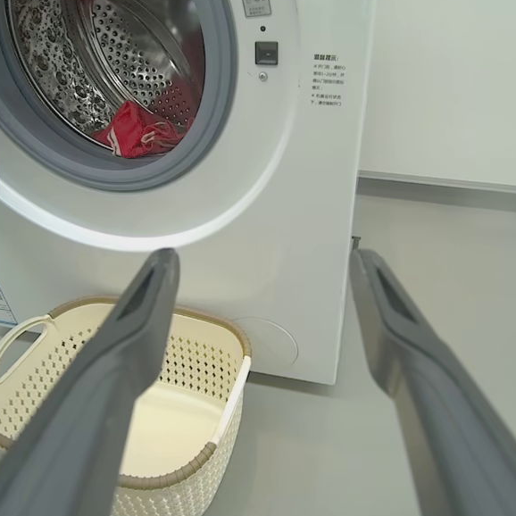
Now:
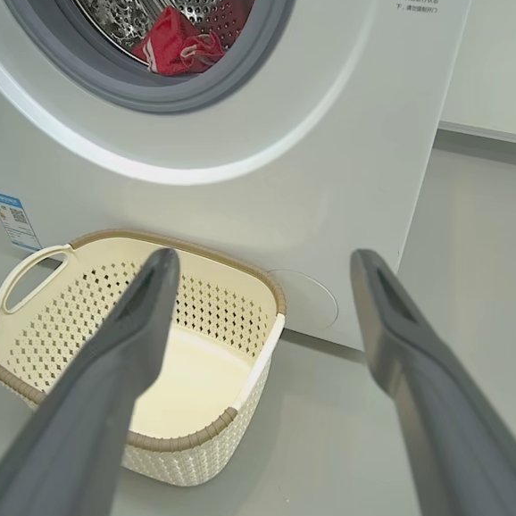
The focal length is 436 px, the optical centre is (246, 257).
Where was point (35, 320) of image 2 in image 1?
[19, 389]
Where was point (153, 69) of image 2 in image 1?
[117, 153]
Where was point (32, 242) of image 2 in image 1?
[7, 317]
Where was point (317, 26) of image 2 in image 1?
[252, 117]
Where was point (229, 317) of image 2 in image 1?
[201, 367]
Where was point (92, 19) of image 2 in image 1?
[57, 110]
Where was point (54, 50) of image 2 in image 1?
[28, 144]
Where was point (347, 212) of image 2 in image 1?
[294, 262]
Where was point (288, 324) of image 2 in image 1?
[254, 366]
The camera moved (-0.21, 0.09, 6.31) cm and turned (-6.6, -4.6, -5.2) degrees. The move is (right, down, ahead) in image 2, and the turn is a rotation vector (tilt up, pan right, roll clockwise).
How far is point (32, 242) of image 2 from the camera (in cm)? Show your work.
Match in image 1: (7, 317)
Lens distortion: small
Corrected for the turn = (7, 317) rotated by (6.6, 4.6, 5.2) degrees = (50, 246)
Disparity in x = 50 - 32 = 18 px
Pixels from centre = 50 - 246 = -196 px
Depth = (focal length × move right - pixels from centre × move ahead) / disparity = (436 × (-0.21) - (-196) × 6.31) / 18 = (-91.56 - (-1236.76)) / 18 = 1145.2 / 18 = 63.6 cm
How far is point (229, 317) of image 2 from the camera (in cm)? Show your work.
Match in image 1: (201, 367)
Lens distortion: small
Corrected for the turn = (201, 367) rotated by (6.6, 4.6, 5.2) degrees = (229, 312)
Disparity in y = 312 - 317 = -5 px, too small to triangulate
Depth by eye ≈ 52.7 cm
